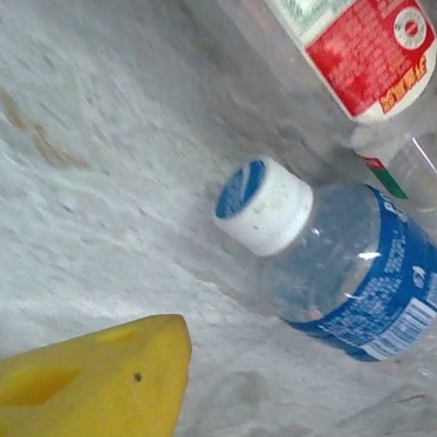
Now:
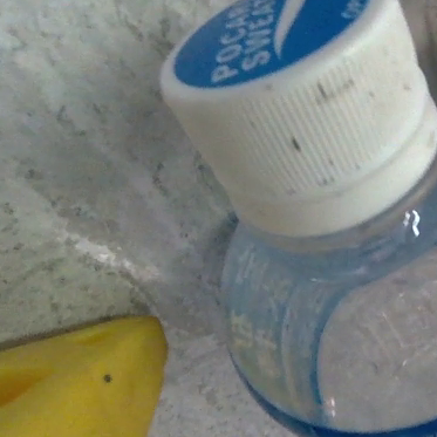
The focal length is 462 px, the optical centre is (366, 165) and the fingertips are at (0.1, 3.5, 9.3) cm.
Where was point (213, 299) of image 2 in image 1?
[267, 295]
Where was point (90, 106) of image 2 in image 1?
[189, 228]
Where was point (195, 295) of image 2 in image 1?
[258, 296]
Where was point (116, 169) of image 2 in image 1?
[207, 249]
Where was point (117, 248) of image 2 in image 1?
[217, 282]
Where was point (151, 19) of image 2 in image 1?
[202, 187]
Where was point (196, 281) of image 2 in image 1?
[256, 289]
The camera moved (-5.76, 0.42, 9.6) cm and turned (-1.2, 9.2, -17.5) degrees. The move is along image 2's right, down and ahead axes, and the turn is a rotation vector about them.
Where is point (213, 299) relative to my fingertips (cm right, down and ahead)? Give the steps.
In image 1: (267, 295)
Lens distortion: small
Without the rotation = (267, 295) rotated by (1.2, -9.2, 17.5) degrees = (152, 243)
Shift in x = 152 - 213 = -61 px
Pixels from centre = 152 - 366 = -214 px
Depth = (focal length * move right - pixels from centre * move ahead) / shift = (462 * (-5.76) - (-214) * 9.6) / (-61) = (-2661.12 - (-2054.4)) / (-61) = -606.72 / (-61) = 9.9 cm
Right of the camera = (x - centre x) * depth / focal length = (213 - 366) * 9.9 / 462 = -3.3 cm
Down from the camera = (y - centre y) * depth / focal length = (299 - 165) * 9.9 / 462 = 2.9 cm
From the fingertips = (right, down, depth) - fingertips = (-3.3, 2.9, 9.9) - (0.1, 3.5, 9.3) = (-3.4, -0.6, 0.6) cm
Between the fingers? maybe
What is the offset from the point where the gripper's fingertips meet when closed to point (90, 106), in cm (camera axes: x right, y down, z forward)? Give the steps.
In image 1: (189, 228)
Lens distortion: small
Without the rotation = (189, 228) rotated by (1.2, -9.2, 17.5) degrees = (88, 151)
Shift in y = 151 - 106 = 45 px
Pixels from centre = 151 - 165 = -14 px
Depth = (focal length * move down - pixels from centre * move ahead) / shift = (462 * 0.42 - (-14) * 9.6) / 45 = (194.04 - (-134.4)) / 45 = 328.44 / 45 = 7.3 cm
Right of the camera = (x - centre x) * depth / focal length = (90 - 366) * 7.3 / 462 = -4.4 cm
Down from the camera = (y - centre y) * depth / focal length = (106 - 165) * 7.3 / 462 = -0.9 cm
From the fingertips = (right, down, depth) - fingertips = (-4.4, -0.9, 7.3) - (0.1, 3.5, 9.3) = (-4.5, -4.4, -2.0) cm
Between the fingers? no
